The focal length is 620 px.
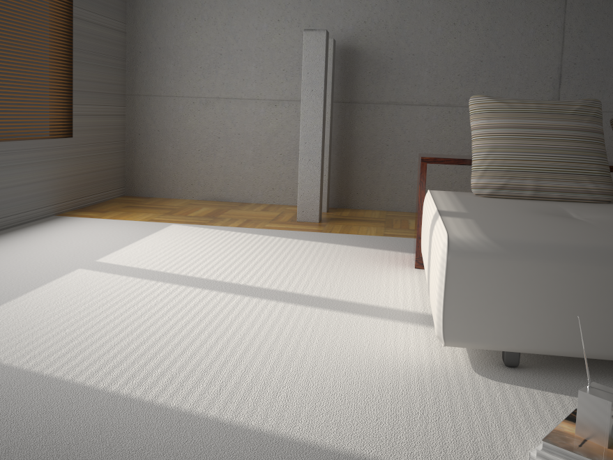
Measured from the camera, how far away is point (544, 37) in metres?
5.80

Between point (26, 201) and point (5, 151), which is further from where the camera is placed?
point (26, 201)

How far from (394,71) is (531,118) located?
8.87 feet

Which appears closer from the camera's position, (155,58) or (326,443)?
(326,443)

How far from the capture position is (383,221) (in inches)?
223

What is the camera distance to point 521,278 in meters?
2.30

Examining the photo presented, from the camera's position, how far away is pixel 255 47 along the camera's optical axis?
20.4 ft

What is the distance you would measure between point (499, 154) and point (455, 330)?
1.51 meters

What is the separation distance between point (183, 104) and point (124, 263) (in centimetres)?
301

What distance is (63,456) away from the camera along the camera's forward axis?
1761 millimetres

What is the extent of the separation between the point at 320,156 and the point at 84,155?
2244 millimetres

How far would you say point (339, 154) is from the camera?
6.29 metres

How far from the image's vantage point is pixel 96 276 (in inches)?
139

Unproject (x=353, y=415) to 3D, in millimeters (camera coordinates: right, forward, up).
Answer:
(152, 2035, -591)

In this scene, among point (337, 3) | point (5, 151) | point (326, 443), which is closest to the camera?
point (326, 443)

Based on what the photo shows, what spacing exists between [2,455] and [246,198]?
4.86m

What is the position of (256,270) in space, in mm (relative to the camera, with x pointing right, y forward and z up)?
(-305, 3794, -241)

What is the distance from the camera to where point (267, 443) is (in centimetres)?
186

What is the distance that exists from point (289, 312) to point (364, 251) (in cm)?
150

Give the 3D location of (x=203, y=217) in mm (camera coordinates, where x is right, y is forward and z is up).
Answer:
(-921, 5536, 112)

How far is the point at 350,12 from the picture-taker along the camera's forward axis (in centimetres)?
602

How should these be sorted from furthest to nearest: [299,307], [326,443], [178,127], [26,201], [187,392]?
[178,127] > [26,201] > [299,307] > [187,392] > [326,443]

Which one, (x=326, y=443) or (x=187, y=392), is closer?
(x=326, y=443)
